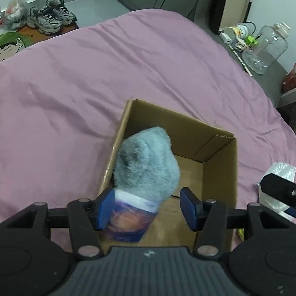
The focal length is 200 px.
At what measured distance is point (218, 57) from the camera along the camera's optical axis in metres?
0.500

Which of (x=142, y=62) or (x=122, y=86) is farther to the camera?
(x=142, y=62)

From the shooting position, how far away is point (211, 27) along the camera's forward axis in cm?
65.2

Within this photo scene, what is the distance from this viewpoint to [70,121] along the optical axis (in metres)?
0.295

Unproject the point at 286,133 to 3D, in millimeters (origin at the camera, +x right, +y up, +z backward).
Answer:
(390, 39, -477)

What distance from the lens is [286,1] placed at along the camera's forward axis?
59.5 centimetres

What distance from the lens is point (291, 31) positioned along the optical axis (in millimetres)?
667

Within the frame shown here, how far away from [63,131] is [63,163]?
1.99 inches

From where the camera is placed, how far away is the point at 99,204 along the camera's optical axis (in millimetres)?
106

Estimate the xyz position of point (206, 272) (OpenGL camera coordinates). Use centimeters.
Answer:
(1.7, -3.7, -5.0)

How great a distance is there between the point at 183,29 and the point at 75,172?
0.482 meters

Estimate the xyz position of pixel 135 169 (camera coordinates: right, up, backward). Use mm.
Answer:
(-13, -23, -220)

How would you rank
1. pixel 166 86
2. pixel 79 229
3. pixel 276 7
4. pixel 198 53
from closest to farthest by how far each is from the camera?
pixel 79 229, pixel 166 86, pixel 198 53, pixel 276 7

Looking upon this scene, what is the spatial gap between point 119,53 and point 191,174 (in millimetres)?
276

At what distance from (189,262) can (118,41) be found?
1.448ft

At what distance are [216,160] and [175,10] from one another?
115.5cm

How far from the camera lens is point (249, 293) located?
0.040 metres

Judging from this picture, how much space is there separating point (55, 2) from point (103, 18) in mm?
358

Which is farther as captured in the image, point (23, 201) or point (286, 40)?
point (286, 40)

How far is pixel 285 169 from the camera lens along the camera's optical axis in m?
0.160

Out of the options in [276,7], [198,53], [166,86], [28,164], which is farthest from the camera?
[276,7]

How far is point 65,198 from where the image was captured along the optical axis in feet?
0.824

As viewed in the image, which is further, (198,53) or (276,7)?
(276,7)
